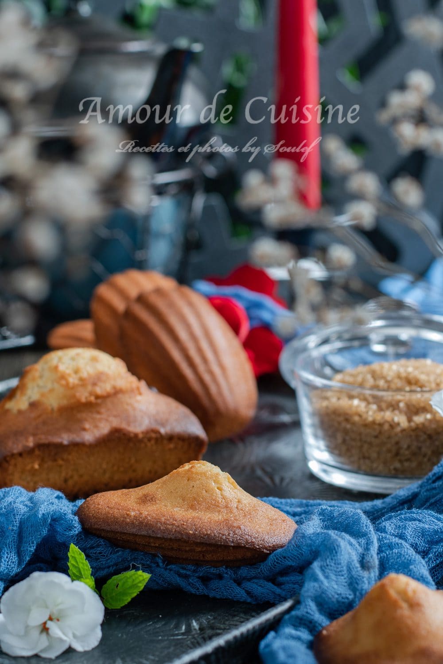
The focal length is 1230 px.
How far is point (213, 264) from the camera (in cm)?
87.7
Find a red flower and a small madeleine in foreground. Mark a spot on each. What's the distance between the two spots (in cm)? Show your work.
Red flower: pixel (250, 338), depth: about 63.8 cm
Small madeleine in foreground: pixel (191, 519), depth: about 43.3 cm
Difference across the image: about 6.8 cm
Depth difference = 63.8 - 43.3 = 20.5 cm
Straight-line distance = sqrt(difference across the image^2 + depth difference^2) = sqrt(6.8^2 + 20.5^2) = 21.6 cm
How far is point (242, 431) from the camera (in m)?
0.561
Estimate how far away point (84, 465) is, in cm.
49.2
